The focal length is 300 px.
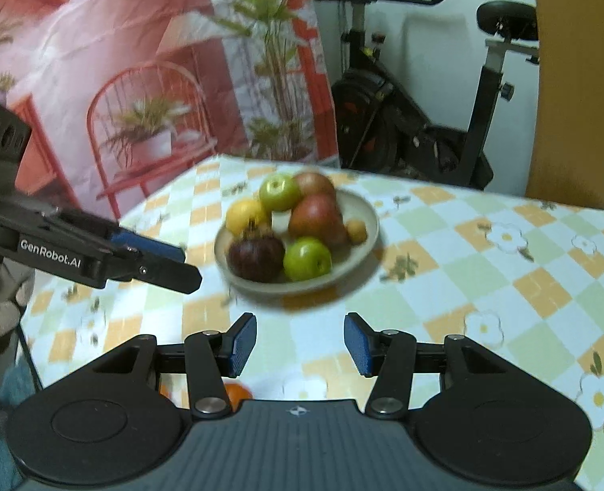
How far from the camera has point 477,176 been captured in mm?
857

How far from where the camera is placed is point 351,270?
307mm

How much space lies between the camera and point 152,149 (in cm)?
85.6

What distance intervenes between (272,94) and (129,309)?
91.8cm

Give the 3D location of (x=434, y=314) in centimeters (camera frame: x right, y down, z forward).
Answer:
(11.7, 6.1, 24.3)

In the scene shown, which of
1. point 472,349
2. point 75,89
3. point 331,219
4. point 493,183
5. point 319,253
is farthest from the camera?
point 493,183

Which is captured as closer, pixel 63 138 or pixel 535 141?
pixel 535 141

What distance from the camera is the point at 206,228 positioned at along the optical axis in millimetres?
428

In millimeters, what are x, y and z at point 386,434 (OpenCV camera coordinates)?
(16, 36, 48)

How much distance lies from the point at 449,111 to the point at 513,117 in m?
0.298

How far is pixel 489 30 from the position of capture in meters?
0.485

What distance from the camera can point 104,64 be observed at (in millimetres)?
630

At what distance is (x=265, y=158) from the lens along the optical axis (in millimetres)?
1092

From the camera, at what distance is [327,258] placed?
279 millimetres

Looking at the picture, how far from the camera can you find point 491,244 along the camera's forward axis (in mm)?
292

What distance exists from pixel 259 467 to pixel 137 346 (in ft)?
0.183

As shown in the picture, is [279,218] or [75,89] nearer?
[279,218]

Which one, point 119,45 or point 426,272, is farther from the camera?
point 119,45

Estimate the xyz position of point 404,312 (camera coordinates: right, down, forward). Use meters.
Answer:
(0.092, 0.060, 0.253)

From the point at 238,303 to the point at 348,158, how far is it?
1.156m

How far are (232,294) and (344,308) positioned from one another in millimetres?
122

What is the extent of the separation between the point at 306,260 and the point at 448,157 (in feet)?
2.806

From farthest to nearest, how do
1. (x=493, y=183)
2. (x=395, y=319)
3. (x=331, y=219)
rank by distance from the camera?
(x=493, y=183)
(x=331, y=219)
(x=395, y=319)
